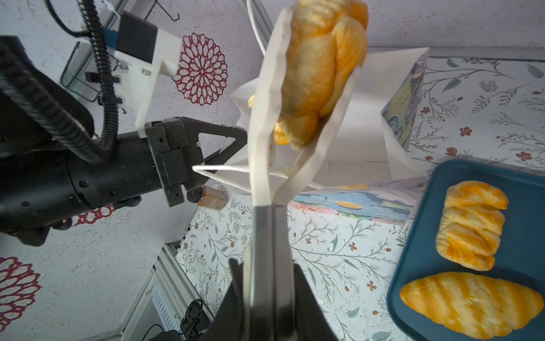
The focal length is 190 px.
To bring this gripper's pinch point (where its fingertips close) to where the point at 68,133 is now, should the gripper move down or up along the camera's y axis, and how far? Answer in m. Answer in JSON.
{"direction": "up", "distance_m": 0.066}

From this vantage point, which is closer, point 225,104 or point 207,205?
point 207,205

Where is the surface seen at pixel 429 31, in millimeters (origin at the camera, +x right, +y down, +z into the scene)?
(335, -264, 400)

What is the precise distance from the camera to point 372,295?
0.323 metres

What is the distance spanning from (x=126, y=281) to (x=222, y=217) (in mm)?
354

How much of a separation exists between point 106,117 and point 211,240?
44.3 centimetres

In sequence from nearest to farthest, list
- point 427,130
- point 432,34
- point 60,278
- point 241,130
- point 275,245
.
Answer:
point 275,245 < point 241,130 < point 427,130 < point 432,34 < point 60,278

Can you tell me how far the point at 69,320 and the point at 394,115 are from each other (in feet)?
2.689

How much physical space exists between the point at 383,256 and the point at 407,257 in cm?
3.5

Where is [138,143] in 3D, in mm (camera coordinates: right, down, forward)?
(-117, -18, 168)

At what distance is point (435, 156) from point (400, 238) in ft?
0.497

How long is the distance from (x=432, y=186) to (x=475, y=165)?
6.5 cm

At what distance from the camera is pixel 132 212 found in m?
0.519

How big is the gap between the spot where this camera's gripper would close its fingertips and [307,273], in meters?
0.336

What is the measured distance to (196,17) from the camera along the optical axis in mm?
484

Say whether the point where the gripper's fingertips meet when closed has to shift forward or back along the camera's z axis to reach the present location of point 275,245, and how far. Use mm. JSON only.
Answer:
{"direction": "back", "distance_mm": 27}

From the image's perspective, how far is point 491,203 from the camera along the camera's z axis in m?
0.259

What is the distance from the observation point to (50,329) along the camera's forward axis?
1.535 feet

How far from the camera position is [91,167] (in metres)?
0.151

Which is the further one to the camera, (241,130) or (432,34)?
(432,34)

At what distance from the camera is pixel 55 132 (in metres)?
0.095

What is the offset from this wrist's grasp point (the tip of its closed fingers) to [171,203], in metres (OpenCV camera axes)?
(-0.085, -0.020, 0.072)

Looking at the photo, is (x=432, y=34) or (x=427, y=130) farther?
(x=432, y=34)

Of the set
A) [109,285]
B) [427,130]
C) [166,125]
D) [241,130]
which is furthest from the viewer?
[109,285]

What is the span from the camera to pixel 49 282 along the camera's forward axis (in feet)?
1.430

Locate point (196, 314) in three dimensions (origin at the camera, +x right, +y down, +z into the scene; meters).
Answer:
(-0.182, 0.341, 0.468)

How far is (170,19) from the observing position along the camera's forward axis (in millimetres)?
444
